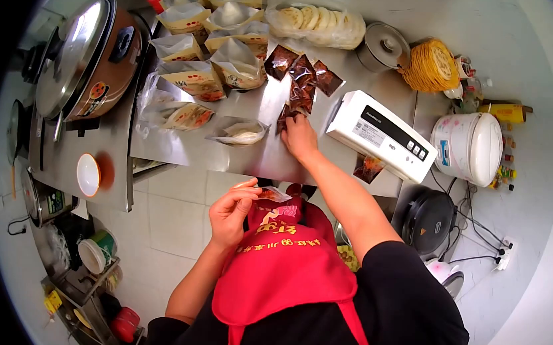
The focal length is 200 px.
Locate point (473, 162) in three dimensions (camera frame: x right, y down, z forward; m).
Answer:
(0.625, -0.041, 0.421)

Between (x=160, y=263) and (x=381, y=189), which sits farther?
(x=160, y=263)

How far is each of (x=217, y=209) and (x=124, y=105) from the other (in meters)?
0.652

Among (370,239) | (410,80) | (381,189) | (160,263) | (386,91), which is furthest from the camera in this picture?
(160,263)

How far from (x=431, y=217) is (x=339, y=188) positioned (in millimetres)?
547

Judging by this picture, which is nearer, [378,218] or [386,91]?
[378,218]

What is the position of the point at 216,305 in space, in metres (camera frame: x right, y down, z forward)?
(-0.090, 0.186, 0.235)

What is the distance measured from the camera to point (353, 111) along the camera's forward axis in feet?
1.700

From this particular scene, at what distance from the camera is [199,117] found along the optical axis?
1.647 ft

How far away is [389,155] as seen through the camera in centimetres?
55.5

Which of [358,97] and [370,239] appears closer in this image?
[370,239]

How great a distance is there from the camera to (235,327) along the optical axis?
0.189 metres

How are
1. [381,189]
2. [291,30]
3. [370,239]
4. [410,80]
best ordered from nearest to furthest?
[370,239], [291,30], [410,80], [381,189]

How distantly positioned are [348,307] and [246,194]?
0.240 metres

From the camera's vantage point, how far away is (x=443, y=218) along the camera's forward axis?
0.628 m

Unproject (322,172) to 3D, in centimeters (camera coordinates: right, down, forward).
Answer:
(10.3, 0.0, 45.6)

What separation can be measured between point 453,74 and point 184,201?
1.675 metres

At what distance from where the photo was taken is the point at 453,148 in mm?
509

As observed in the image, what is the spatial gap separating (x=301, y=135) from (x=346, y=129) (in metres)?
0.137

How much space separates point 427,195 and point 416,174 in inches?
5.22

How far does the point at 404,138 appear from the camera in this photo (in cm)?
53.0

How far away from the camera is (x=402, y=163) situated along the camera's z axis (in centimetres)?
56.4

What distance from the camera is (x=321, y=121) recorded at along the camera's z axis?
631mm
